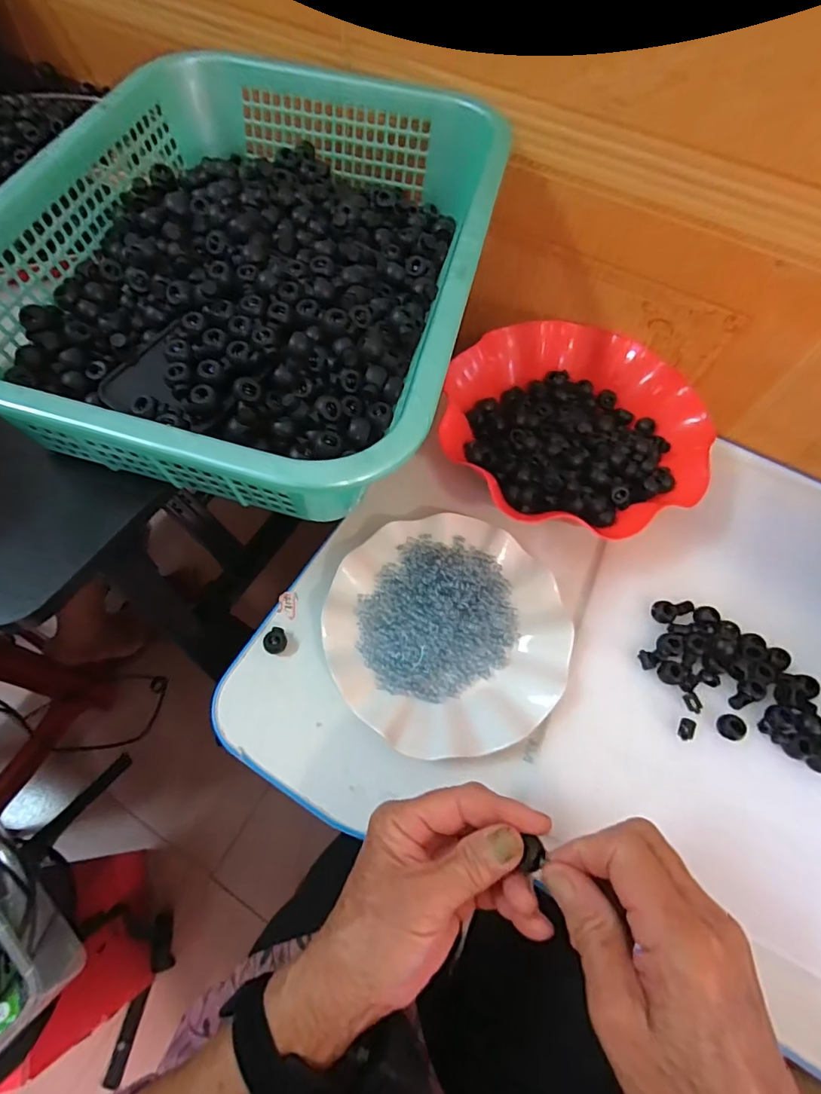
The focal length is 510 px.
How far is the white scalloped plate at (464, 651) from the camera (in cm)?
39.1
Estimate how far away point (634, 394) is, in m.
0.433
